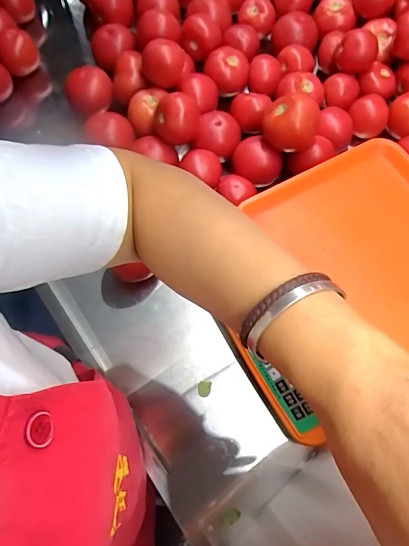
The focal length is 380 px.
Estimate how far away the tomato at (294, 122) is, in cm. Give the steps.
Opposite edges: (290, 94), (290, 152)
Actual size ≈ 7.6 cm
Size in the image = 152 − 94 = 58 px
Distance = focal length × actual size ÷ size in the image = 380 × 7.6 ÷ 58 = 49.8 cm
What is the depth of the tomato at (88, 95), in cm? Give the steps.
Opposite edges: (87, 65), (87, 118)
Actual size ≈ 8.2 cm
Size in the image = 118 − 65 = 53 px
Distance = focal length × actual size ÷ size in the image = 380 × 8.2 ÷ 53 = 58.8 cm
